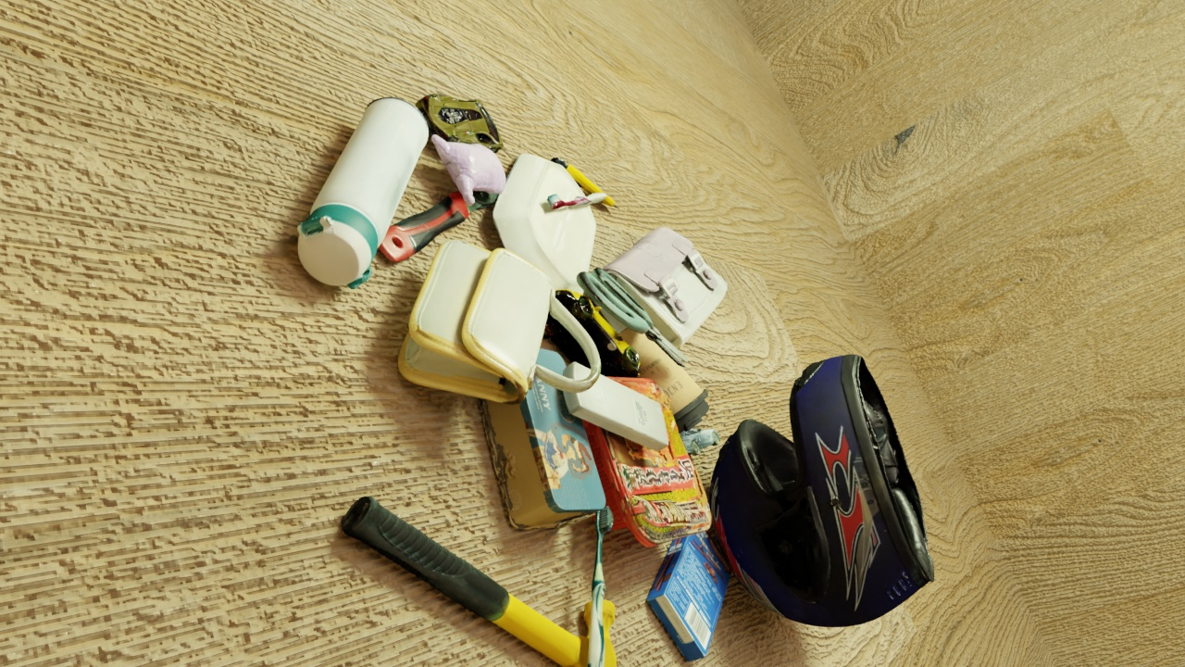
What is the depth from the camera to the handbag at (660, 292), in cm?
115.6
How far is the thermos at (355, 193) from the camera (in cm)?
76.9
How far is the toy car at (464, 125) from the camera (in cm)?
99.5
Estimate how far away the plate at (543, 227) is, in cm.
105.2
